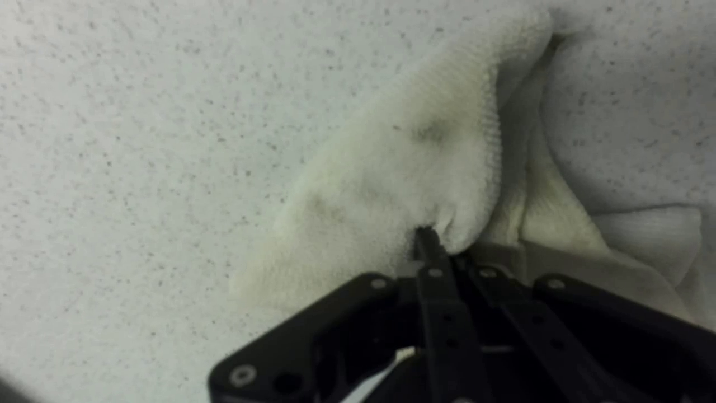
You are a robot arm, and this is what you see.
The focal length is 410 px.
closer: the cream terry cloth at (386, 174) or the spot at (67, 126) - the cream terry cloth at (386, 174)
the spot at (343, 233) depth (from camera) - 0.165 metres
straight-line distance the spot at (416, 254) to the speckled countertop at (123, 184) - 0.137 metres
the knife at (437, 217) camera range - can't see any knife
